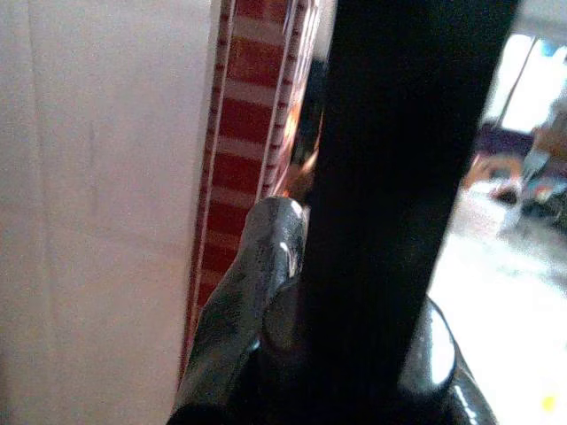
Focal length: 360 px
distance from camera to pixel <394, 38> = 50 mm
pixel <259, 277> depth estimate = 69 mm
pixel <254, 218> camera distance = 93 mm
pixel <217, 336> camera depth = 62 mm
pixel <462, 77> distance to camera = 49 mm
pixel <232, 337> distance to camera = 62 mm
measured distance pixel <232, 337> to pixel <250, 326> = 4 mm
